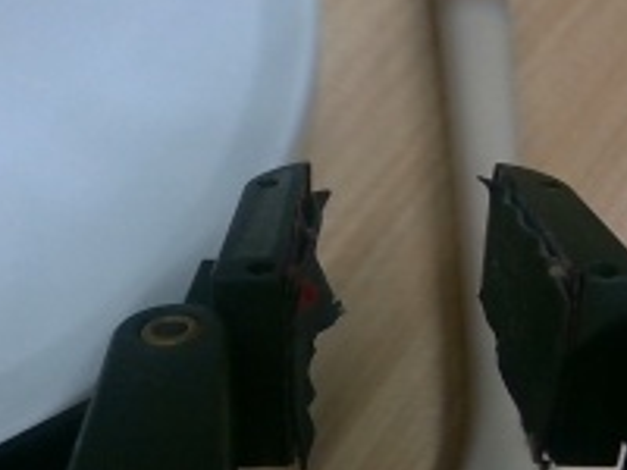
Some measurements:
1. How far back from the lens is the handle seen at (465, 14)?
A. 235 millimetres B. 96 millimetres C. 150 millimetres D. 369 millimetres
C
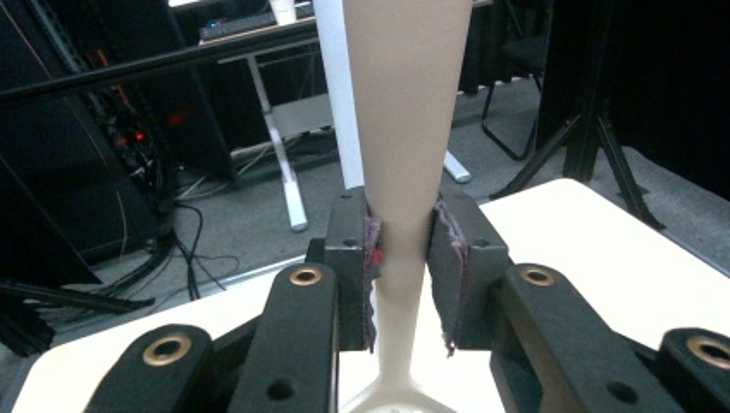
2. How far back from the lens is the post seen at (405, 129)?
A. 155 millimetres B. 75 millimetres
B
